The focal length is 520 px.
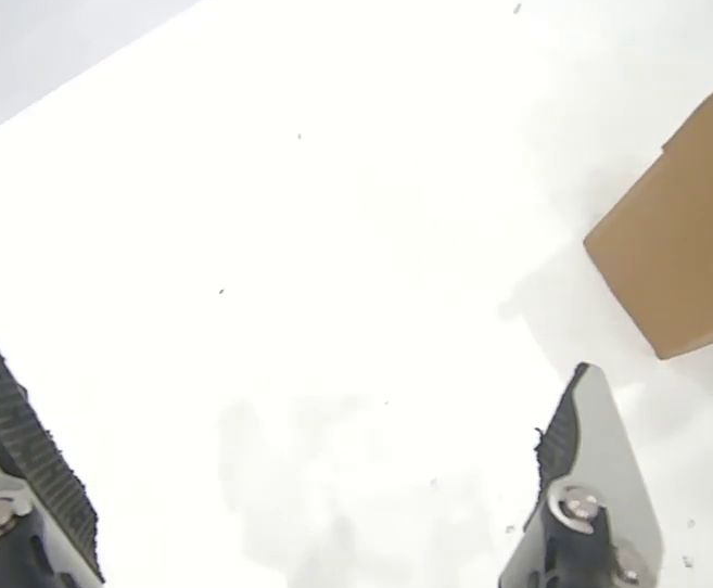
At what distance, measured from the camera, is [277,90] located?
338mm

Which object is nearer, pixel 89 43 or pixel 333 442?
pixel 333 442

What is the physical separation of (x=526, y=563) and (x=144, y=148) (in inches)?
12.24

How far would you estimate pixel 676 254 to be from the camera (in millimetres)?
239

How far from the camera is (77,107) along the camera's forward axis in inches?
12.94

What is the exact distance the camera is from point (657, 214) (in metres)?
0.240

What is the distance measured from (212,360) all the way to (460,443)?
133mm

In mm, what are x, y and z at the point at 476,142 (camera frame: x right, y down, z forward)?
(72, -90, 328)

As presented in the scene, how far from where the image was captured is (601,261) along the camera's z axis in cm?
29.0

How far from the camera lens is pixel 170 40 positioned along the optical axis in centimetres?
35.3

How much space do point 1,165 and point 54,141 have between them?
3.6cm

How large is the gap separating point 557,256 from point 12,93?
1320 millimetres

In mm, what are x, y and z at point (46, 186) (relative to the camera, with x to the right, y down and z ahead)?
(-186, -66, 305)

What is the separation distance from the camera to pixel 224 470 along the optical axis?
9.60 inches

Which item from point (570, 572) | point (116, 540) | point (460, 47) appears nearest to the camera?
point (570, 572)

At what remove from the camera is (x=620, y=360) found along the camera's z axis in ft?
0.905

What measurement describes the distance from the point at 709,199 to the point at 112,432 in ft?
0.931

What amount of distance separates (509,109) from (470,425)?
0.654 ft

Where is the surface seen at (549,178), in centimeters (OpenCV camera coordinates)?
(11.3, -6.7, 31.9)

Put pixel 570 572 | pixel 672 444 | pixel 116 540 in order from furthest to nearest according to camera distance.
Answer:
1. pixel 672 444
2. pixel 116 540
3. pixel 570 572

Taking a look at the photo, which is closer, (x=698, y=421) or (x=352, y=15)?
(x=698, y=421)

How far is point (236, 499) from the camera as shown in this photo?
23.9cm

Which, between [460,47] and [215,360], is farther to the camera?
[460,47]
